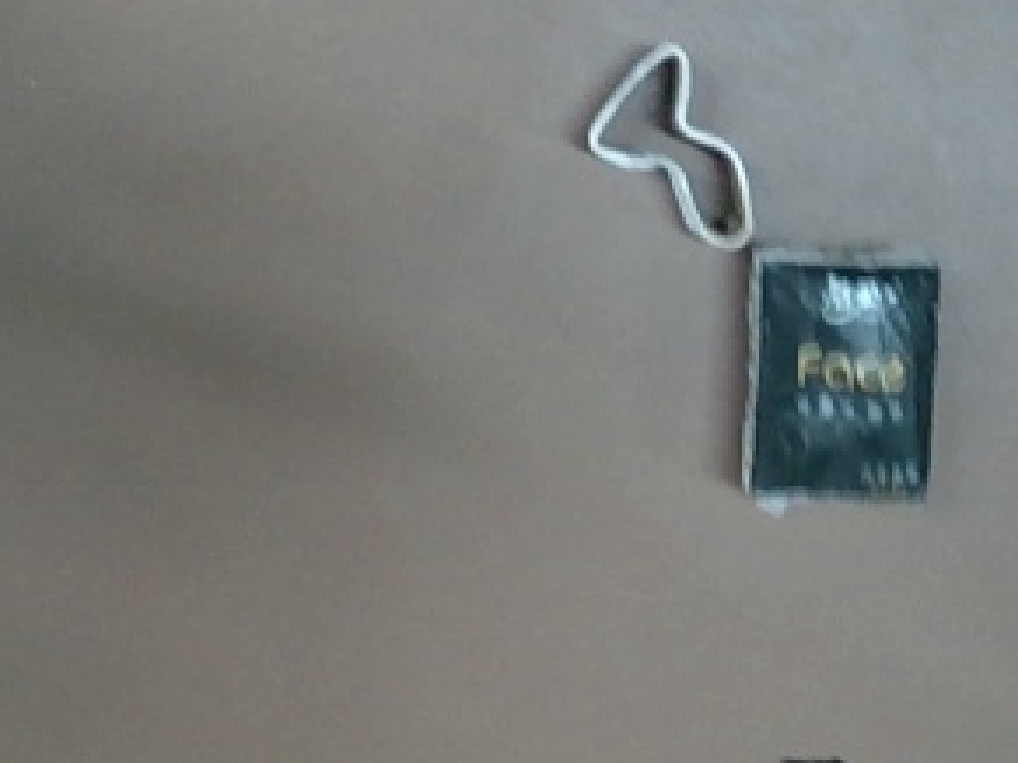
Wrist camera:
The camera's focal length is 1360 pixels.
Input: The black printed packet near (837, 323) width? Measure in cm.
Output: Close to 5.3 cm.
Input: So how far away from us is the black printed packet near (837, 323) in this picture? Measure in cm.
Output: That's 39.3 cm.
